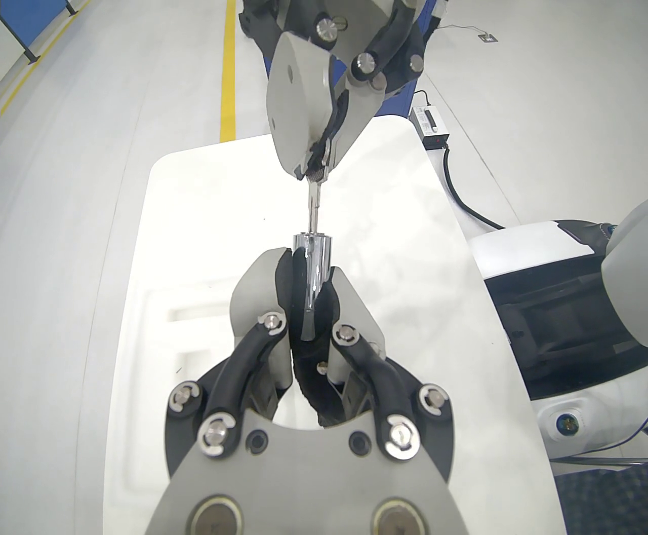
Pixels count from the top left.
Distance from the small black box at pixel 429,126 to the chrome cylinder at pixel 312,268? Measure in centimeters. Answer in JSON.
Answer: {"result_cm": 149.5}
How far does the chrome cylinder at pixel 312,268 lie from the point of view of this shot? Measure in centimeters. Answer in JSON.
Answer: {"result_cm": 10.5}
Determine the distance from the spot at pixel 404,128 to the spot at pixel 513,462. Measure in centimeters. Answer in JSON.
Answer: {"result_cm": 60.6}
Roughly how far is the spot at pixel 389,167 from the spot at pixel 121,184 in the actual scene? Measure in centimeters. Answer in JSON.
Answer: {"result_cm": 155.8}
Quick one: how much further out is the spot at pixel 389,167 than the spot at pixel 513,462? Measure in centimeters. Answer in JSON.
Answer: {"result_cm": 20.7}
the camera and the small black box at pixel 429,126 less than 65 centimeters apart? Answer in JSON.
Answer: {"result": false}
Where along the depth axis is the spot at pixel 121,184, counting from the camera? Measure in centimeters. Answer in JSON.
Answer: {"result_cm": 135.8}
